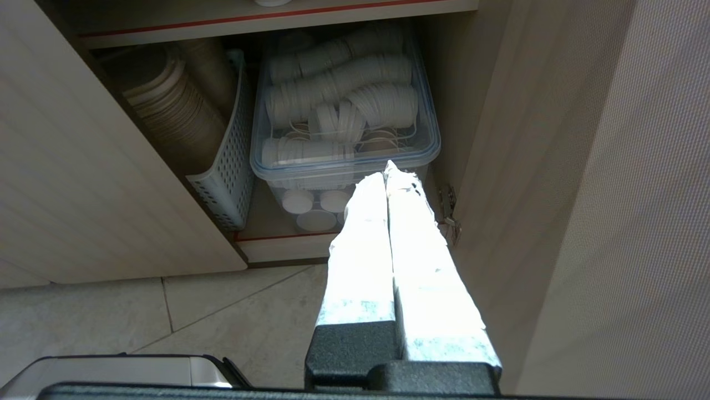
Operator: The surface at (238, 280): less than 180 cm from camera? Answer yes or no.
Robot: Yes
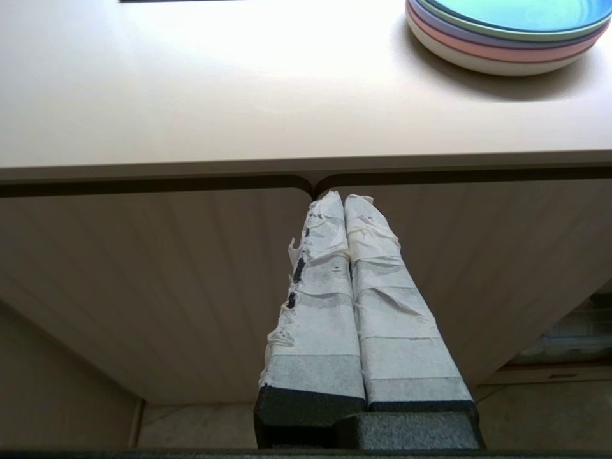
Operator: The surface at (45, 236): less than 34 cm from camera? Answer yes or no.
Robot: No
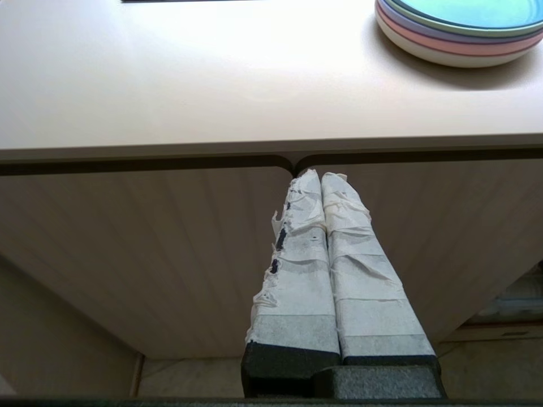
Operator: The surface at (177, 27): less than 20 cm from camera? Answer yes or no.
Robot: No
